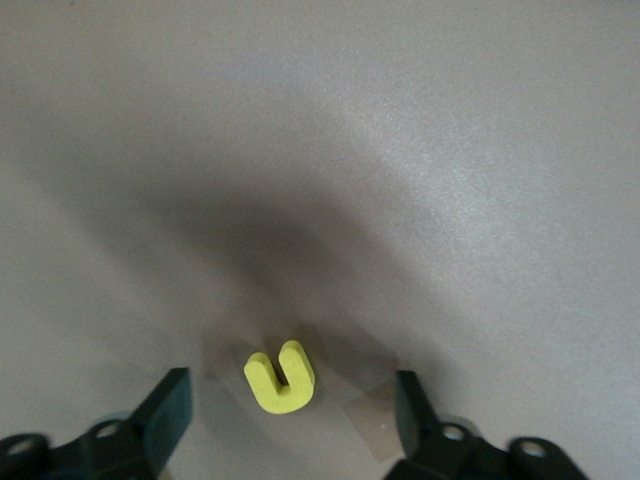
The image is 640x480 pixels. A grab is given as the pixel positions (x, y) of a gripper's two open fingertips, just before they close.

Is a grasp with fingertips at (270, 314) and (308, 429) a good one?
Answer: Yes

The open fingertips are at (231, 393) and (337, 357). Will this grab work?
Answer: Yes

